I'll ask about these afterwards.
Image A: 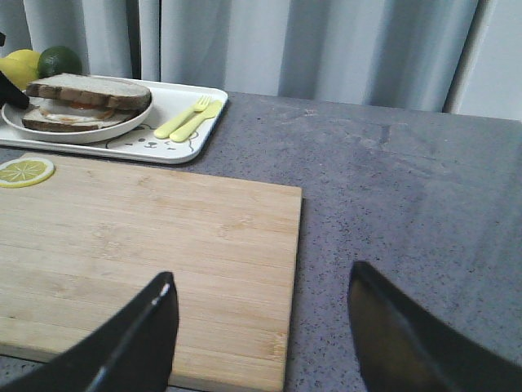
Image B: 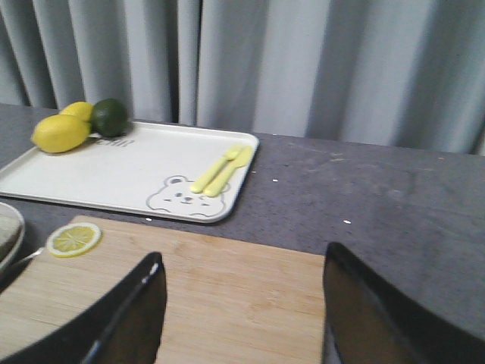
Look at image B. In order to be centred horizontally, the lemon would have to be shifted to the right.
